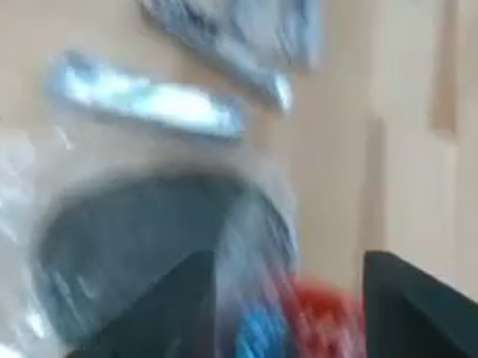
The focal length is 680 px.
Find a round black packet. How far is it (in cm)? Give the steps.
Position in the image: (123, 229)
Edge pixels: (37, 291), (247, 181)
Size in the image = √((247 - 37)² + (291 - 181)²) = 237 px
Physical size ≈ 9.2 cm
Distance from the camera = focal length · physical size / size in the image = 680 · 9.2 / 237 = 26.4 cm
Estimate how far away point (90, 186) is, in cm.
26.5
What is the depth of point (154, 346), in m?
0.071
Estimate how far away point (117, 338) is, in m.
0.073
